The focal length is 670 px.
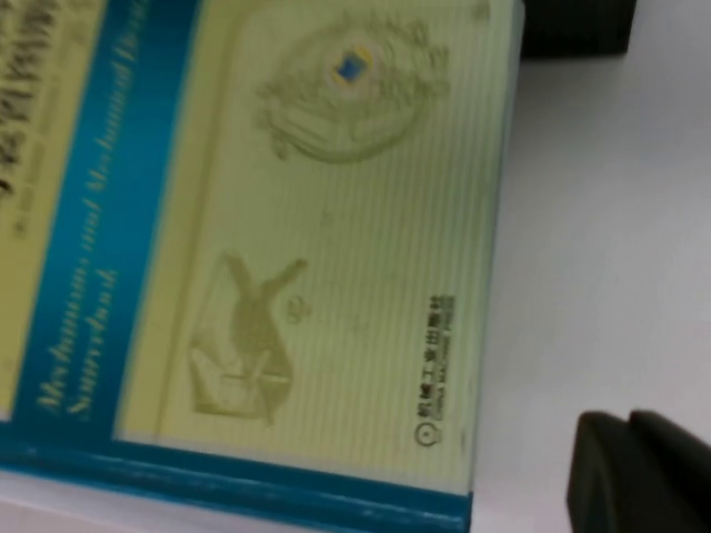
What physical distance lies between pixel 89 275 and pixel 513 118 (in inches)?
7.40

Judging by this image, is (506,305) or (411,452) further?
(506,305)

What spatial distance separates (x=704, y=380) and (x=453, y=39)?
156 mm

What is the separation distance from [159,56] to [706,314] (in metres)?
0.23

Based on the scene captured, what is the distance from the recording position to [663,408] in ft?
0.84

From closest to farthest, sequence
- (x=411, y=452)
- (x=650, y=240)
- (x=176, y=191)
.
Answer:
(x=411, y=452)
(x=176, y=191)
(x=650, y=240)

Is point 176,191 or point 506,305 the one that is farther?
point 506,305

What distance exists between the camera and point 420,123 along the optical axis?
22.2 cm

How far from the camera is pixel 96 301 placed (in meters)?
0.23

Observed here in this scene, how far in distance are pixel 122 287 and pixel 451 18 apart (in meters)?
0.14

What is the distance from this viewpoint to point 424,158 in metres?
0.22

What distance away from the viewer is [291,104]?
23.5 cm

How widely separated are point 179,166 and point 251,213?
34 millimetres

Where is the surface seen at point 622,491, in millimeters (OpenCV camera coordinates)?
(35, 27, 88)

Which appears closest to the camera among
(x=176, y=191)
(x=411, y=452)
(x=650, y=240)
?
(x=411, y=452)

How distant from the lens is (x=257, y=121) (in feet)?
0.77

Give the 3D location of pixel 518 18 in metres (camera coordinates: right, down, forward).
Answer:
(0.058, -0.092, 0.238)

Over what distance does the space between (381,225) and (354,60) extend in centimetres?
6.2

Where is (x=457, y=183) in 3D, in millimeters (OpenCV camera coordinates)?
(33, -31, 213)

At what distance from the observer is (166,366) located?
0.726 ft

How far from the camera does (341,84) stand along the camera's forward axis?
9.16 inches

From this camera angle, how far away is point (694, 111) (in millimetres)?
278
